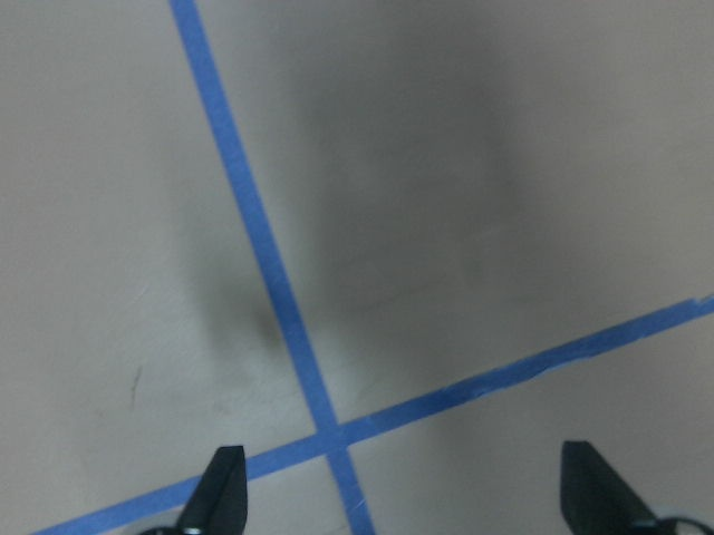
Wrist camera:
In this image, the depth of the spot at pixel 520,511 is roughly 0.24 metres.
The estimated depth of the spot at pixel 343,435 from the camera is 0.23 metres.
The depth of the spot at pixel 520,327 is 0.23 metres.
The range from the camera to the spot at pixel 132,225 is 0.21 metres.
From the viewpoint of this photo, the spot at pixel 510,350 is 0.23 metres away.
